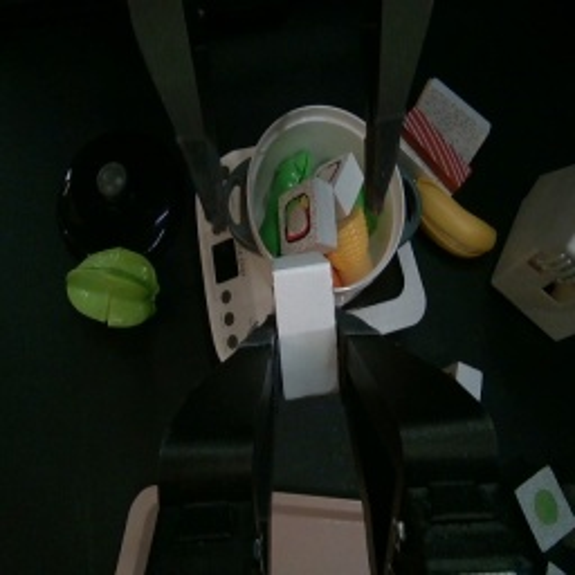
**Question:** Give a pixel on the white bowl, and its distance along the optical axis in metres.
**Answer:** <385, 227>, 0.273 m

